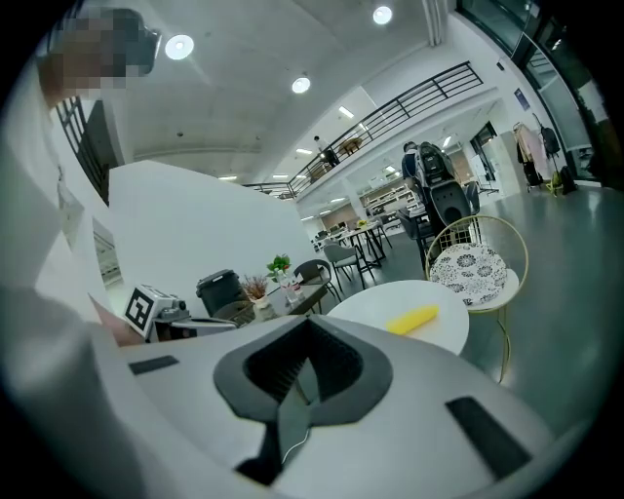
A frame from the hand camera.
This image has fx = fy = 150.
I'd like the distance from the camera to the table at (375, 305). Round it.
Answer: 0.5 meters
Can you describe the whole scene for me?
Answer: A wide fisheye view shows a bright, high-ceilinged room with white walls and a railed upper level. A round white table with a yellow object on it stands beside a gold wire-framed chair with a floral cushion, and there are plants, more tables and chairs further back. A person wearing a backpack stands in the background, and part of another person is at the left edge with their face blurred out.
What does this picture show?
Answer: It is a fisheye view over a grey and black gripper, looking out at a large indoor space with a round white table, chairs and an upper level with railings.
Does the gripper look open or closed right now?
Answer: I can't tell for sure
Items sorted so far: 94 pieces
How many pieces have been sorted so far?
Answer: So far, 94 pieces have been sorted.
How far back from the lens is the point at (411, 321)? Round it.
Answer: 0.3 meters
